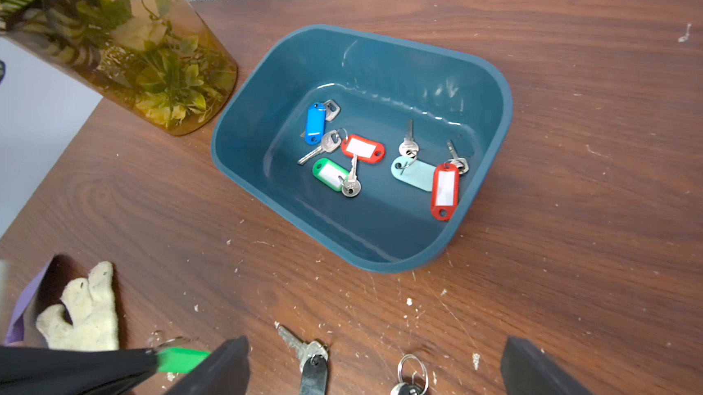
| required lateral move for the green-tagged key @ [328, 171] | Left |
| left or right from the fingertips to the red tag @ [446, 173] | Right |
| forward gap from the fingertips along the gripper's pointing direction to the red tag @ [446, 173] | 6.5 inches |
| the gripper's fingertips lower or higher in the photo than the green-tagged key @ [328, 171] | Lower |
